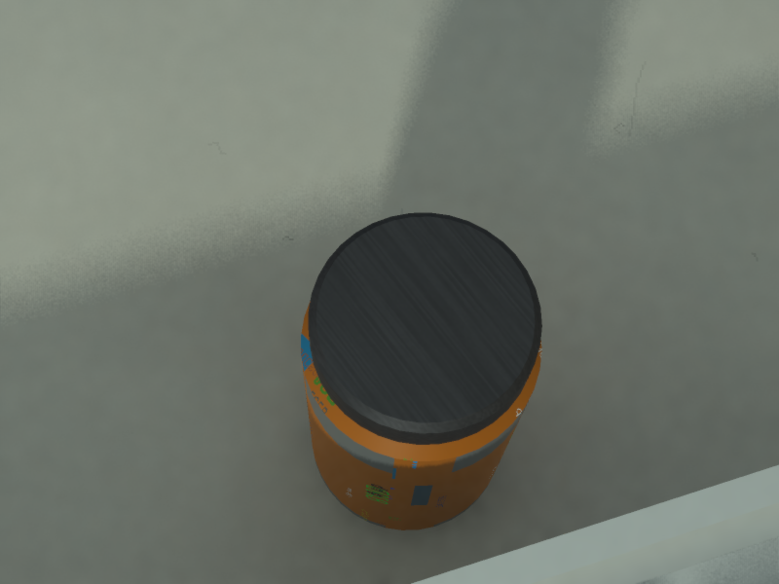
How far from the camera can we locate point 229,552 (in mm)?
401

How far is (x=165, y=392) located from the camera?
41.9 cm

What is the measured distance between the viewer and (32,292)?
0.43m

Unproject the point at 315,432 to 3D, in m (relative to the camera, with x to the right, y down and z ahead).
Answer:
(-0.020, 0.039, 0.353)

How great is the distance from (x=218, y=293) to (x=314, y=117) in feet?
0.25

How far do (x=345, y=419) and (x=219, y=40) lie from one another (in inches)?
8.10

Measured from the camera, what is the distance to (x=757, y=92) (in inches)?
18.31

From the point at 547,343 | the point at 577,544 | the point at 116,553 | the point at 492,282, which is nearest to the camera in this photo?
the point at 577,544

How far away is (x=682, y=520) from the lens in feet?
0.94

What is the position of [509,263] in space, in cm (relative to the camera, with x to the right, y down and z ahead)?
(2.9, -0.7, 30.8)

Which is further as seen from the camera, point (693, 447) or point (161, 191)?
point (161, 191)

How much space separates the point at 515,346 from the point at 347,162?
16.8cm

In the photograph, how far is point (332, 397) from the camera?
1.000 feet

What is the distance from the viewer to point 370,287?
30.4cm

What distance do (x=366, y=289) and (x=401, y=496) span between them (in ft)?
0.25

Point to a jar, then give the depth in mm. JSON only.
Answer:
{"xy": [418, 366], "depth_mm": 298}

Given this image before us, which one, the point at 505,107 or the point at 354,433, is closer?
the point at 354,433

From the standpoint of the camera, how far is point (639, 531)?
11.28 inches
